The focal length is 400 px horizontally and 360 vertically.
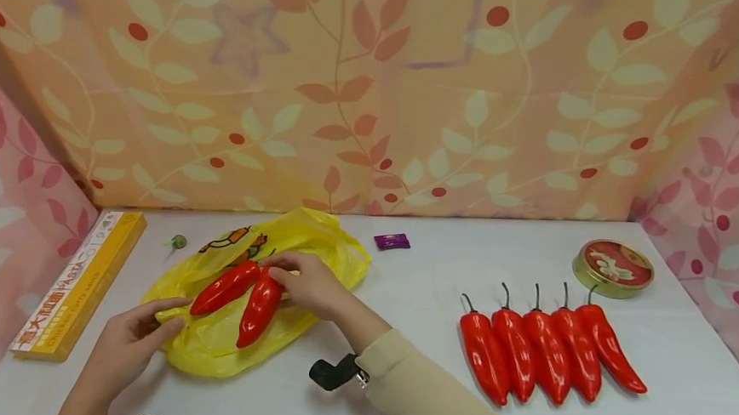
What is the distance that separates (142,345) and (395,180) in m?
0.46

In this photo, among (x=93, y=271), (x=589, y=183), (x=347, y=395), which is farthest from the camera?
(x=589, y=183)

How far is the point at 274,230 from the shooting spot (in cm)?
68.5

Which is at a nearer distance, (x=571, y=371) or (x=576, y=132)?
(x=571, y=371)

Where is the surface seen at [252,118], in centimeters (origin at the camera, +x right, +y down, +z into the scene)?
(-17.2, -14.5, 56.2)

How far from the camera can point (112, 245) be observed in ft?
2.07

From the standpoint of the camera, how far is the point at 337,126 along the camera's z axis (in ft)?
2.00

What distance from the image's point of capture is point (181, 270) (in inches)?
22.47

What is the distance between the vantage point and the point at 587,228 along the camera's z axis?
2.560 feet

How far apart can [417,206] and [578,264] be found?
0.898ft

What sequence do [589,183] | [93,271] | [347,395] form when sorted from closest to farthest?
[347,395]
[93,271]
[589,183]

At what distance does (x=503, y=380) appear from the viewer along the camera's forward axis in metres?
0.54

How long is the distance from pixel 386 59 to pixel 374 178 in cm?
23.4

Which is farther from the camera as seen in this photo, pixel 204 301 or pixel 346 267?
pixel 346 267

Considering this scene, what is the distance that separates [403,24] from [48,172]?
590mm

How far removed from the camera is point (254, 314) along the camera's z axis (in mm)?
519

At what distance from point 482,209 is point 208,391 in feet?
1.80

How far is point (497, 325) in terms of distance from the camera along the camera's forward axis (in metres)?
0.59

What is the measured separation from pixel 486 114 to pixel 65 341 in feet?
2.25

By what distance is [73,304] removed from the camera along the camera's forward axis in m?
0.55

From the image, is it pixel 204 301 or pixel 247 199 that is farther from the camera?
pixel 247 199

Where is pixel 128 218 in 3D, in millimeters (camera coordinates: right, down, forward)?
(-436, 23, 679)

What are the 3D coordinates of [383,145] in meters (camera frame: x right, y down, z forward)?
(0.021, -0.108, 0.623)
